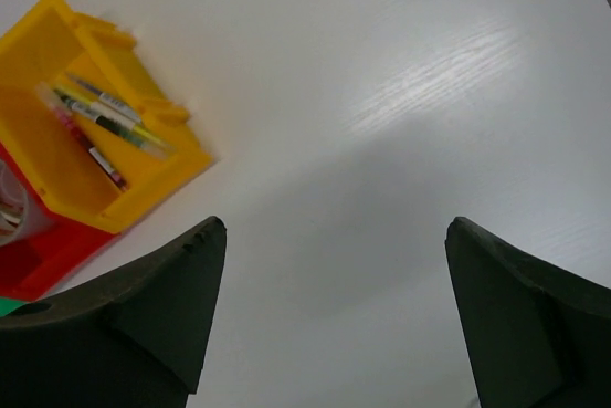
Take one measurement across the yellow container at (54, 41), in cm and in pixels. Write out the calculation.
Actual size ≈ 18.2 cm
Opposite edges: (17, 23), (152, 207)
Size in pixels = sqrt((152 - 17)^2 + (207 - 23)^2) = 228 px
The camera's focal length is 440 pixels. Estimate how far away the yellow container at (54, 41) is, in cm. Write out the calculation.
Distance from the camera = focal length * actual size / size in pixels = 440 * 18.2 / 228 = 35.1 cm
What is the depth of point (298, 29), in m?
0.391
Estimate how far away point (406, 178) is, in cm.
38.8
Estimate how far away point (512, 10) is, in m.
0.366
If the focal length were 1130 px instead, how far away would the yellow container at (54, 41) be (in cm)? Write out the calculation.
Distance from the camera = focal length * actual size / size in pixels = 1130 * 18.2 / 228 = 90.2 cm
